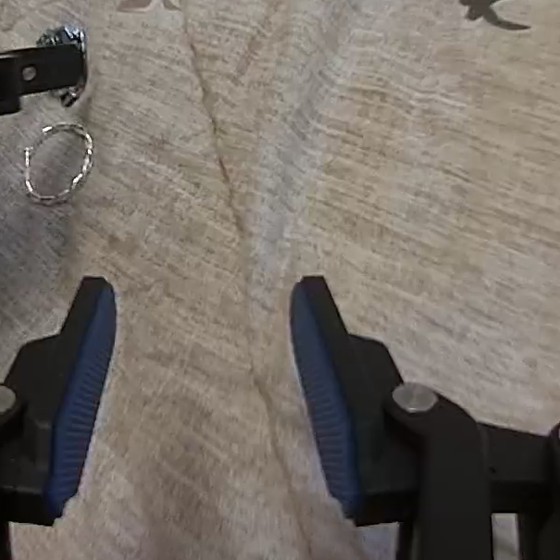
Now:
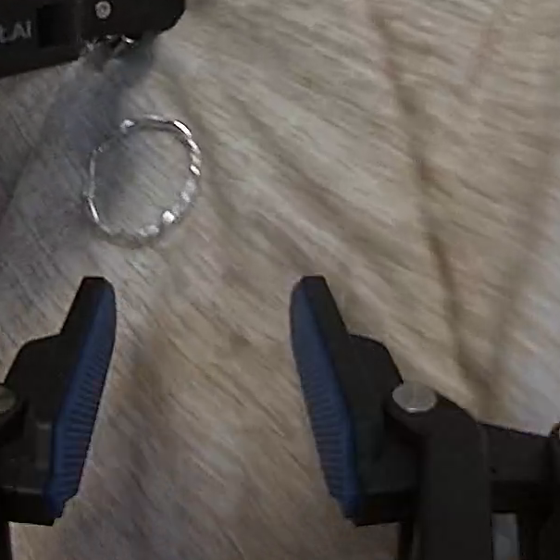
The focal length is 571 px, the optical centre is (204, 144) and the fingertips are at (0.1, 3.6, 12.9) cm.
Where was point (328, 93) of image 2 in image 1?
[164, 87]
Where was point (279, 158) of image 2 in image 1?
[136, 130]
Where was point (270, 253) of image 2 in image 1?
[130, 185]
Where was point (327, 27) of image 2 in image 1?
[164, 50]
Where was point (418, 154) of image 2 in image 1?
[211, 115]
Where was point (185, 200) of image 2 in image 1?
[84, 170]
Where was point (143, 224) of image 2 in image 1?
[60, 190]
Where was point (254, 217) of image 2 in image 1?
[122, 166]
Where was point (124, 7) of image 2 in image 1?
[44, 70]
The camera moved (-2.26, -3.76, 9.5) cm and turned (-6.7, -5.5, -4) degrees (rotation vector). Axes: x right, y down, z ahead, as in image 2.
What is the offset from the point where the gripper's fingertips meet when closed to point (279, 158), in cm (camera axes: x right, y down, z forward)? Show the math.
Match in image 1: (136, 130)
Lens distortion: small
Without the rotation = (136, 130) rotated by (6.7, 5.5, 4) degrees = (194, 60)
Shift in y = 60 - 158 = -98 px
Pixels from centre = 60 - 144 = -84 px
Depth = (focal length × move down - pixels from centre × move ahead) / shift = (571 × (-3.76) - (-84) × 9.5) / (-98) = (-2146.96 - (-798)) / (-98) = -1348.96 / (-98) = 13.8 cm
Right of the camera = (x - centre x) × depth / focal length = (279 - 204) × 13.8 / 571 = 1.8 cm
Down from the camera = (y - centre y) × depth / focal length = (158 - 144) × 13.8 / 571 = 0.3 cm
Offset = (right, down, depth) - fingertips = (1.8, 0.3, 13.8) - (0.1, 3.6, 12.9) = (1.7, -3.3, 0.9) cm
If I closed now, would that point be between the fingertips? no
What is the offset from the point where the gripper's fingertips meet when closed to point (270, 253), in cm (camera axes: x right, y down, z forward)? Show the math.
Match in image 1: (130, 185)
Lens distortion: small
Without the rotation = (130, 185) rotated by (6.7, 5.5, 4) degrees = (185, 115)
Shift in y = 115 - 253 = -138 px
Pixels from centre = 115 - 144 = -29 px
Depth = (focal length × move down - pixels from centre × move ahead) / shift = (571 × (-3.76) - (-29) × 9.5) / (-138) = (-2146.96 - (-275.5)) / (-138) = -1871.46 / (-138) = 13.6 cm
Right of the camera = (x - centre x) × depth / focal length = (270 - 204) × 13.6 / 571 = 1.6 cm
Down from the camera = (y - centre y) × depth / focal length = (253 - 144) × 13.6 / 571 = 2.6 cm
Offset = (right, down, depth) - fingertips = (1.6, 2.6, 13.6) - (0.1, 3.6, 12.9) = (1.5, -1.0, 0.7) cm
If I closed now, would that point be between the fingertips? maybe
